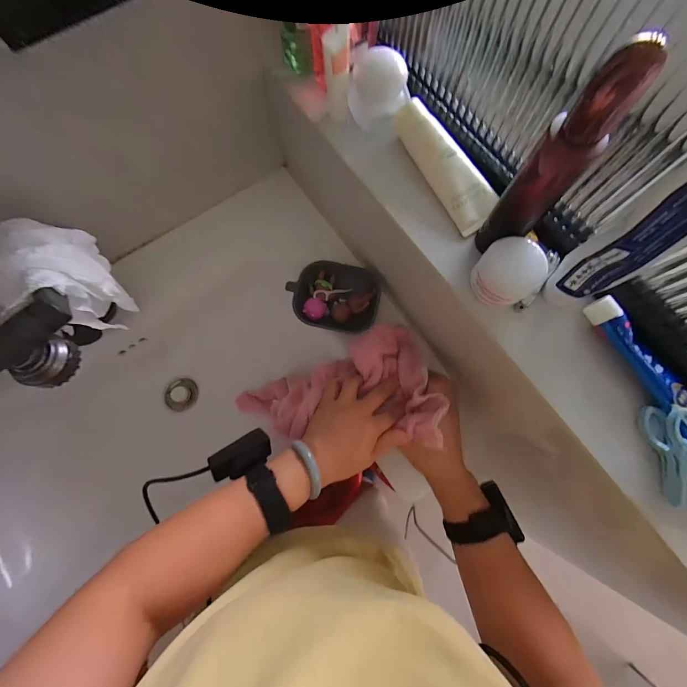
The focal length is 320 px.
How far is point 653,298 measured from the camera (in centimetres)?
31.0

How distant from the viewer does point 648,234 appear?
0.228m

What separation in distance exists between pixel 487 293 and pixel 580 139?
13.3 centimetres

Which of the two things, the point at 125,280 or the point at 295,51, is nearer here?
the point at 295,51

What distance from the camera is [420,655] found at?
0.190 metres

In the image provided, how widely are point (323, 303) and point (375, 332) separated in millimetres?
93

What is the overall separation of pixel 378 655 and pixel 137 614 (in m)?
0.185

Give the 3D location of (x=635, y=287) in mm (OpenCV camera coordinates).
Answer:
(286, -55, 313)

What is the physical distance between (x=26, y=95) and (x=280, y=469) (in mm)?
481

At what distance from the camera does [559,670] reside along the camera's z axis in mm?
279

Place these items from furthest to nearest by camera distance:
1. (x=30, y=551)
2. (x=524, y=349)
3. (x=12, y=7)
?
(x=30, y=551)
(x=524, y=349)
(x=12, y=7)

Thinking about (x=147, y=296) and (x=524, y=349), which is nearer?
(x=524, y=349)

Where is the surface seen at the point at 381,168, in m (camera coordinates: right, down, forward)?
(0.044, -0.203, 0.371)

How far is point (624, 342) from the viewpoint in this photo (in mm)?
296

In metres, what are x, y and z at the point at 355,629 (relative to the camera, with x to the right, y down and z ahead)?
(0.007, 0.175, 0.196)

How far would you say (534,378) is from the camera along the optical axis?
315 mm

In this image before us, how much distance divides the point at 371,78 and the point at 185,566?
518 mm

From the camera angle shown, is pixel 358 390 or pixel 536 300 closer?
pixel 536 300

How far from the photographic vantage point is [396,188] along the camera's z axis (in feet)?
1.201

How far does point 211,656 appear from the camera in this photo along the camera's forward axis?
0.176m

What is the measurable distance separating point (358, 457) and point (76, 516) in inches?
17.64

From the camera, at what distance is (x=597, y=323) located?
1.022 ft

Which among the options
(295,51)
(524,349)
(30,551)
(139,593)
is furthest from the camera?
(30,551)
